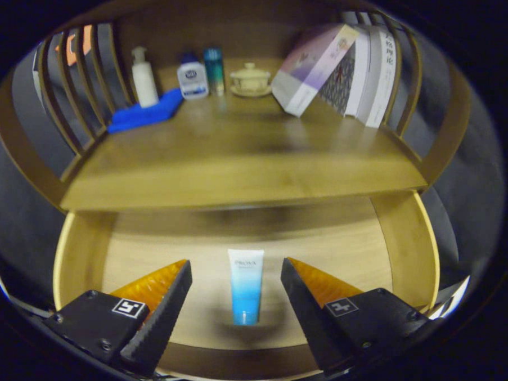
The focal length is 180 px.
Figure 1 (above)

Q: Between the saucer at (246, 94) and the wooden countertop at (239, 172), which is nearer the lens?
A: wooden countertop
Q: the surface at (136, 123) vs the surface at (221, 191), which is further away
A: surface at (136, 123)
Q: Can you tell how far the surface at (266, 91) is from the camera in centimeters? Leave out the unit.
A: 32.6
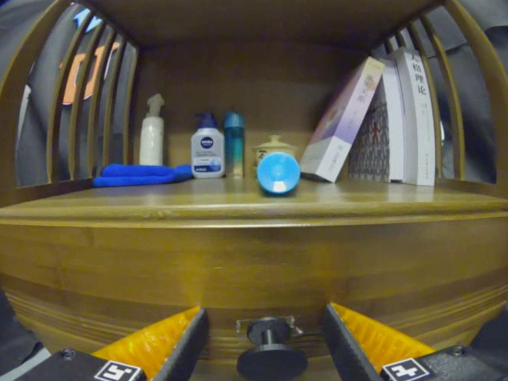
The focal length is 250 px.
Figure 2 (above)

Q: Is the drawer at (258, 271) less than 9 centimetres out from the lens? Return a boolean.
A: false
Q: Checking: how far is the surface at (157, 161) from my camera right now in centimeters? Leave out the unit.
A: 50.4
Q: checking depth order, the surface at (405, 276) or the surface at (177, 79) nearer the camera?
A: surface at (405, 276)
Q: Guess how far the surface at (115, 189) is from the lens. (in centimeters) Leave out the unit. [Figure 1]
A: 14.2
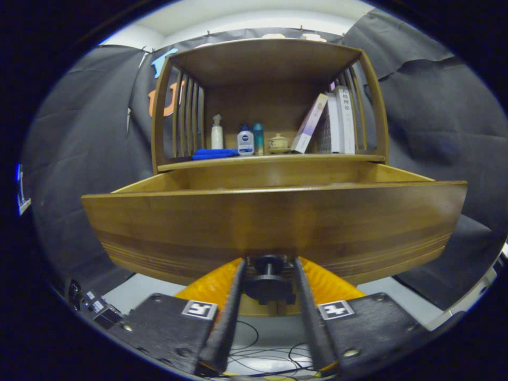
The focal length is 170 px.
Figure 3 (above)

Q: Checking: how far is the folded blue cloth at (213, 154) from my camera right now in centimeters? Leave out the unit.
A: 54.8
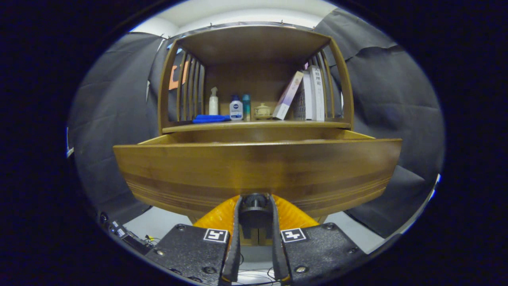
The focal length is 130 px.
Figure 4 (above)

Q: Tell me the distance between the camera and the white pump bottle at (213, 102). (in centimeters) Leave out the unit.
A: 57.2
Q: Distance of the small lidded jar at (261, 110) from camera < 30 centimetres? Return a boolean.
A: false
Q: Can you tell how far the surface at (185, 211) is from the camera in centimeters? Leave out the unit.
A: 15.3
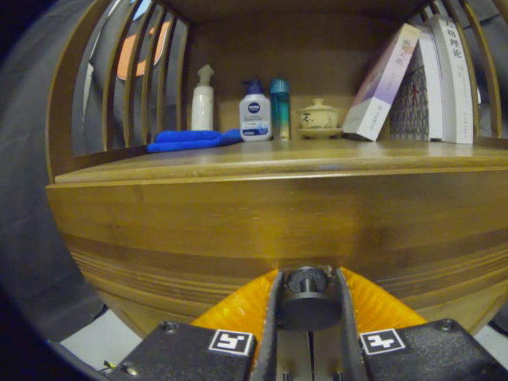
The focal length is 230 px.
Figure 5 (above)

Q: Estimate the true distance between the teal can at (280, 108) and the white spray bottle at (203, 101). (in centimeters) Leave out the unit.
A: 16.6
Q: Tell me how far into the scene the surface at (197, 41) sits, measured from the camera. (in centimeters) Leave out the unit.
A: 45.4
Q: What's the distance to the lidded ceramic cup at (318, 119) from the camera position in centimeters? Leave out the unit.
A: 38.8
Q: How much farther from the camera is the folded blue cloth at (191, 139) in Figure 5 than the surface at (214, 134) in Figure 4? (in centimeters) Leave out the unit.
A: 6.7
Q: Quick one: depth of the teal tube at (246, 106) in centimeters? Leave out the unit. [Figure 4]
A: 59.9
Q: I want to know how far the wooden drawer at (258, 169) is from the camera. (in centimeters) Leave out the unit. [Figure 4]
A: 13.7
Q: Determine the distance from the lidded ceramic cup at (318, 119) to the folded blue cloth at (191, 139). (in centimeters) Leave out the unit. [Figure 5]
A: 23.2
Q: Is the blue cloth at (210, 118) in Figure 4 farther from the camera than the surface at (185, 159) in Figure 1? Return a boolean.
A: true
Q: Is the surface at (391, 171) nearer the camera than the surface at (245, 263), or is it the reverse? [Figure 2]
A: surface at (245, 263)
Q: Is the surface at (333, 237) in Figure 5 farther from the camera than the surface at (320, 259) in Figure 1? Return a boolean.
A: false
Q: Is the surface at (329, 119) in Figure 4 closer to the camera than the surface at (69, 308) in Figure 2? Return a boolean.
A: false
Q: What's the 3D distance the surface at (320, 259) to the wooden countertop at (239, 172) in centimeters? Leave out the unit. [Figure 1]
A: 19.2
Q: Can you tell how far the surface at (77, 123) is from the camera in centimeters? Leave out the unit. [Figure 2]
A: 31.7
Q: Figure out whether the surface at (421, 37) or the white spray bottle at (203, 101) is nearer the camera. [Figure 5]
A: surface at (421, 37)
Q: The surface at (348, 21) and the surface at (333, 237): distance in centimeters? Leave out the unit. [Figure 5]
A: 57.2
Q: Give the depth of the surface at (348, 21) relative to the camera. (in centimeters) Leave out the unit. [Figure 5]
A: 36.2
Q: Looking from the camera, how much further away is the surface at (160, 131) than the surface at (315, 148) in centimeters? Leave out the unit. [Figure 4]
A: 14.3
